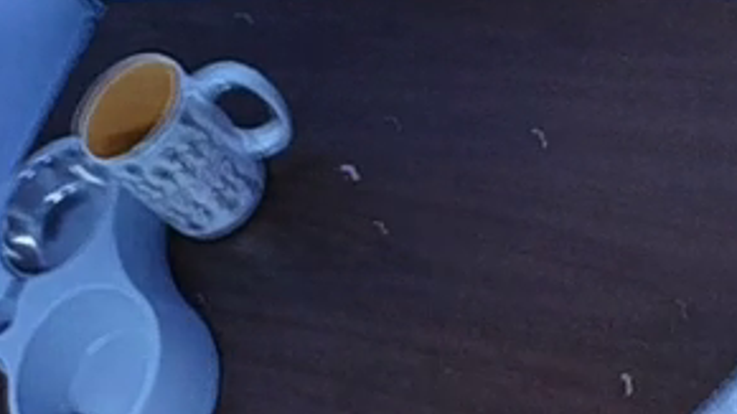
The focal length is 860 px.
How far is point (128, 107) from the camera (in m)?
0.609
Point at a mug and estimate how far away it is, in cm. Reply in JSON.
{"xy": [158, 133], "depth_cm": 55.5}
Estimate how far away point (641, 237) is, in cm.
48.5
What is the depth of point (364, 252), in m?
0.578
